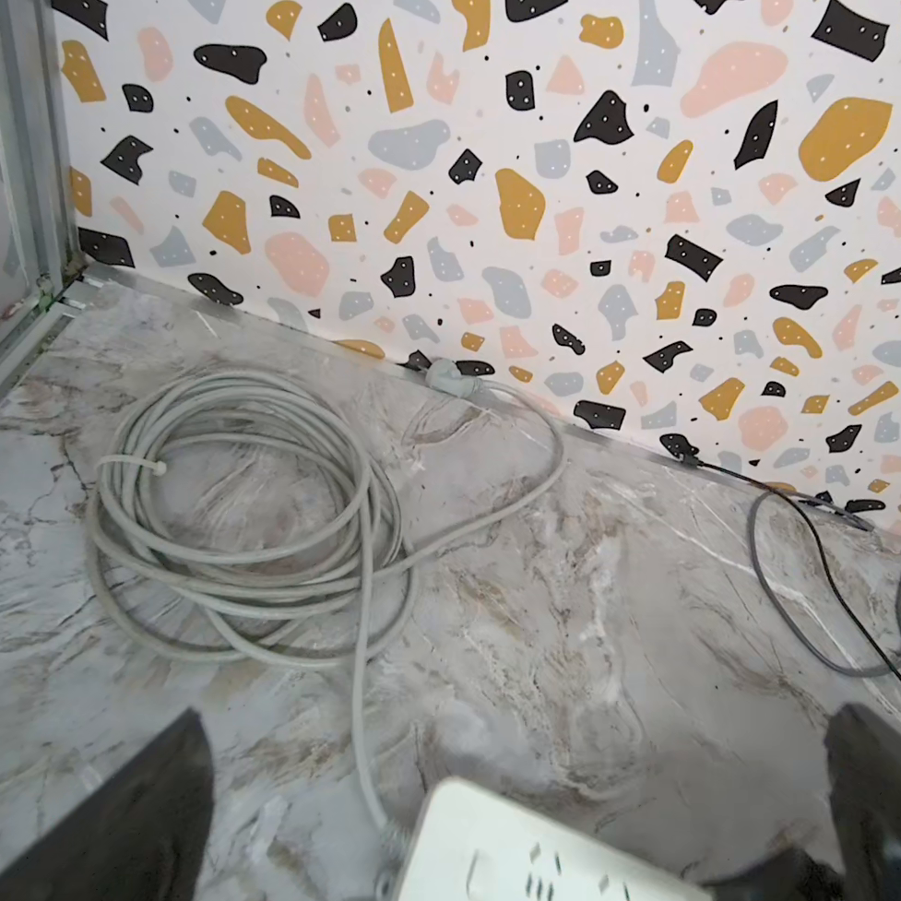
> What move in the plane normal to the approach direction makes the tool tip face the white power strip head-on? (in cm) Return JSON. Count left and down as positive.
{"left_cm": 1.3, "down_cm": 29.0}
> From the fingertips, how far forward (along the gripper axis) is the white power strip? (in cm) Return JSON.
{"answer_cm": 13.5}
